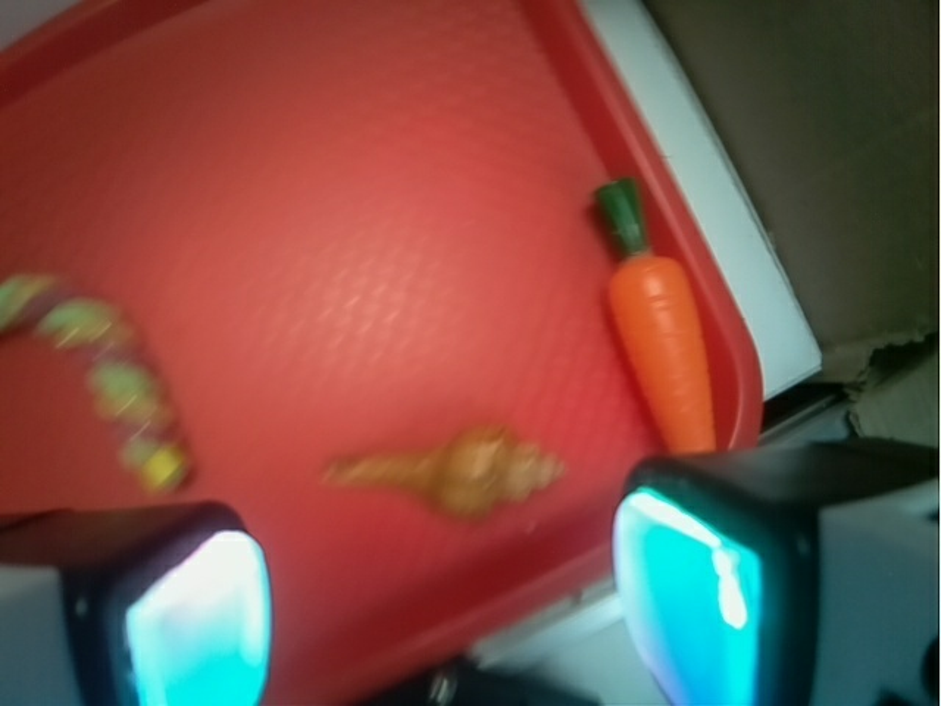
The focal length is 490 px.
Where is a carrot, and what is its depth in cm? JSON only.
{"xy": [649, 290], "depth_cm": 17.3}
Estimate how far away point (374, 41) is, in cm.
20.2
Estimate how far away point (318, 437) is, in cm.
18.7
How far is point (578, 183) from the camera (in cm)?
20.1
